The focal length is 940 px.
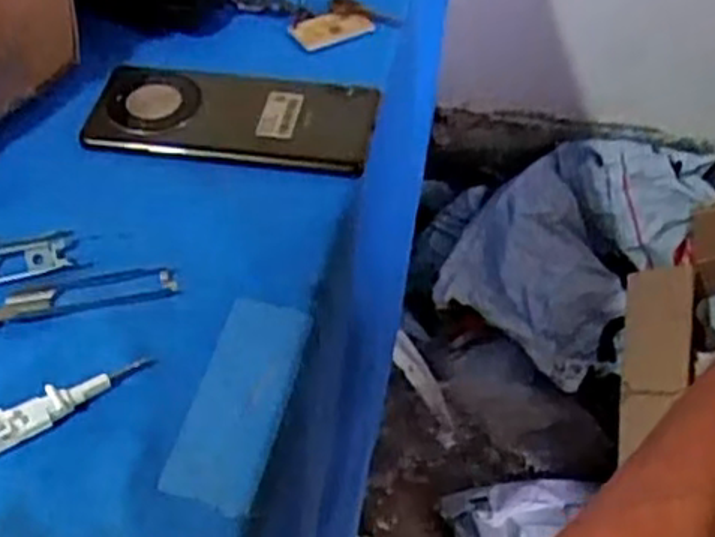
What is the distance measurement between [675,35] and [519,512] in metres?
0.516

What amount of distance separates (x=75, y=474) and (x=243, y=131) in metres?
0.228

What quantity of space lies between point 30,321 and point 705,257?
728mm

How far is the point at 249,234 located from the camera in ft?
1.602

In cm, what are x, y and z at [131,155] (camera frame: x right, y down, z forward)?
(-12.9, -6.3, 53.1)

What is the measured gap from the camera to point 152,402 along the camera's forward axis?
41.4 cm

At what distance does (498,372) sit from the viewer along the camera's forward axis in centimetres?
105.3

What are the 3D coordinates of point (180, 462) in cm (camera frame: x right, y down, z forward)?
(-7.7, 8.4, 39.4)

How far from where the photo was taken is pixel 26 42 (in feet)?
1.771

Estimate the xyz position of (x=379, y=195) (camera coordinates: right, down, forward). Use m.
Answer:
(0.016, -0.055, 0.763)

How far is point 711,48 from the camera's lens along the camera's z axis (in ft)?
3.290

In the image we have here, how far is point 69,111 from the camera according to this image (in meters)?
0.554

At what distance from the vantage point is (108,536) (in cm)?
36.6

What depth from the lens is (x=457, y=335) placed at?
107.2cm

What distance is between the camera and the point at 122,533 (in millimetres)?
367

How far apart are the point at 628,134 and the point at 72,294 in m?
0.778
